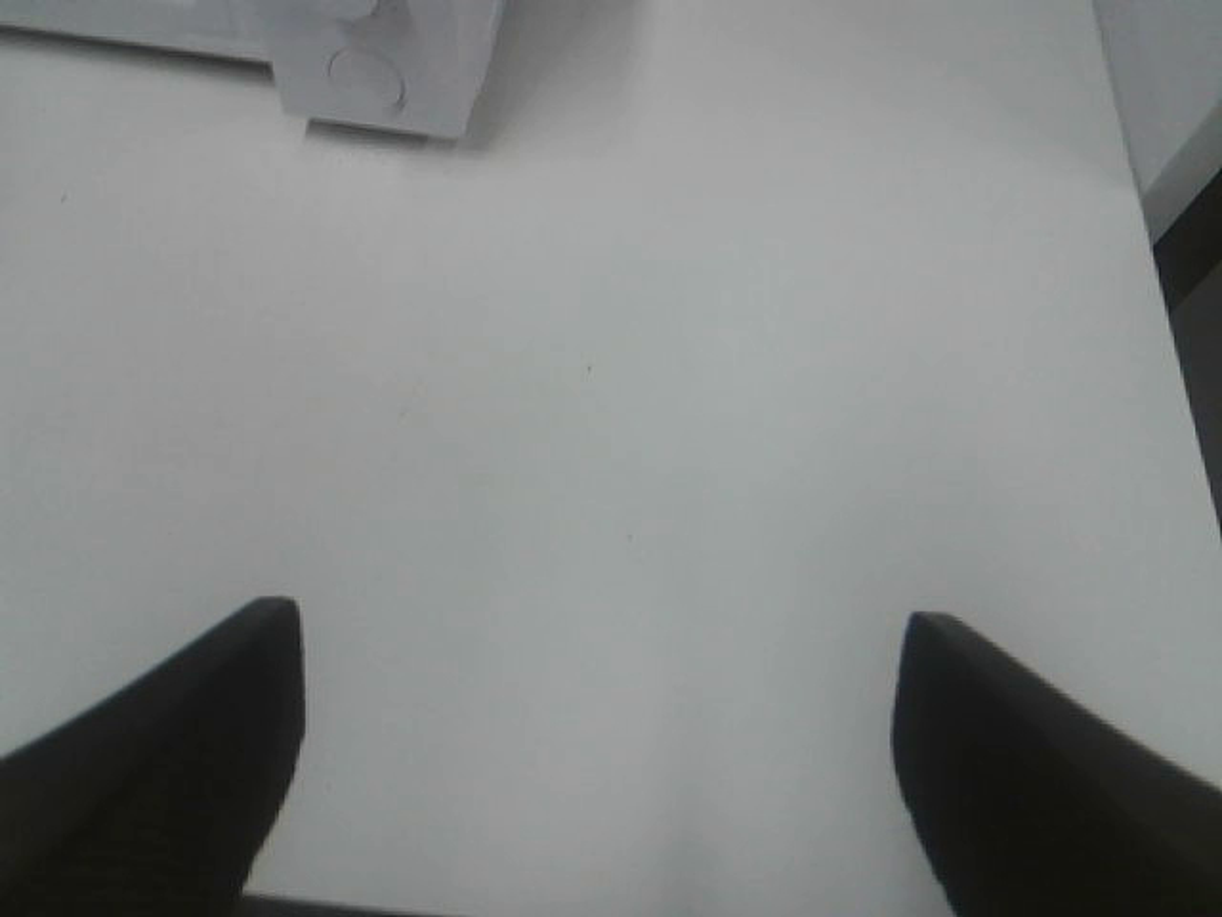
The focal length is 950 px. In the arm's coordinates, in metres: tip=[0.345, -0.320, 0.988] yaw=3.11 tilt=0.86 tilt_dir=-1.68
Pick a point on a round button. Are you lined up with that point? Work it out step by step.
Round button: at (363, 75)
Where the gripper would land, going straight down: (535, 840)
Offset right in the image ~ -0.091 m
Offset up in the image ~ 0.329 m
Image right, in the arm's axes = (cos(yaw), sin(yaw)) = (cos(3.11), sin(3.11)) = (-1.000, 0.032)
Image up, in the arm's axes = (-sin(yaw), cos(yaw)) = (-0.032, -1.000)
Move = offset right * image right + offset up * image up = -0.091 * (-1.000, 0.032) + 0.329 * (-0.032, -1.000) = (0.080, -0.332) m
Target = tip + move = (0.345, -0.320) + (0.080, -0.332) = (0.425, -0.652) m
Length of the move = sqrt(0.080**2 + (-0.332)**2) = 0.342 m
Lined up (within 0.02 m)? 0.342 >= 0.02, so no
